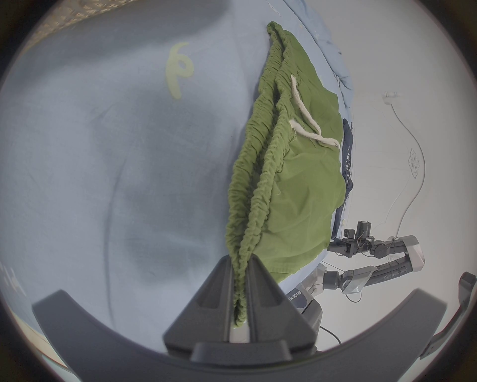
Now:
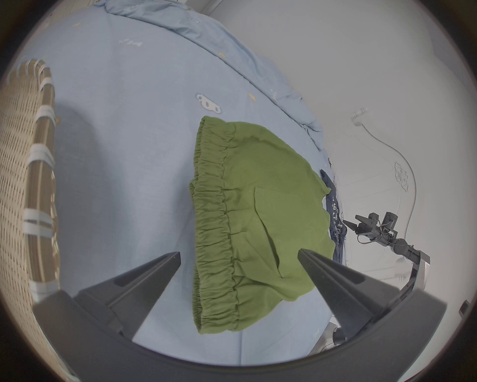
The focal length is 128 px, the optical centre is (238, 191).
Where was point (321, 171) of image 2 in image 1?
[344, 119]
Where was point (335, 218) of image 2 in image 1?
[346, 166]
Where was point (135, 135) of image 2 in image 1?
out of view
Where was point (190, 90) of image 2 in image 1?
out of view
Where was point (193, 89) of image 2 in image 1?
out of view
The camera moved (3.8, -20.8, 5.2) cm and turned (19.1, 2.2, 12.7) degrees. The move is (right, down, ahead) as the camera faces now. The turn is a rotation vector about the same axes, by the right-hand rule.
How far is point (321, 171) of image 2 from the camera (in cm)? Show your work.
Match in image 1: (344, 119)
Lens distortion: too large to triangulate
Depth ≈ 61.9 cm
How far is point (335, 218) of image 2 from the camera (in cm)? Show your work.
Match in image 1: (346, 166)
Lens distortion: too large to triangulate
Depth ≈ 58.7 cm
